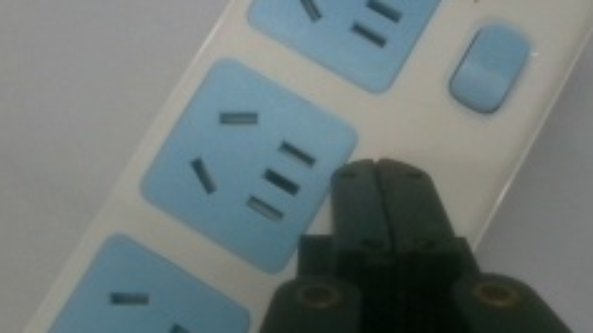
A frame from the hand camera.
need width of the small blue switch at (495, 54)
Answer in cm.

1.1 cm

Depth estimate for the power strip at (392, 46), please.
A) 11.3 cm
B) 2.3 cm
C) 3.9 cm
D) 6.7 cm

A

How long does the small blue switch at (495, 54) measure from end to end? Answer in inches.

0.7 in

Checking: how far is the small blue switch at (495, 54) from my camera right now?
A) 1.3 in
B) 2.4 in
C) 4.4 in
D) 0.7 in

C

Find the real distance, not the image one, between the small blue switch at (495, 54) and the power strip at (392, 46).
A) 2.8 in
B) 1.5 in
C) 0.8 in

C

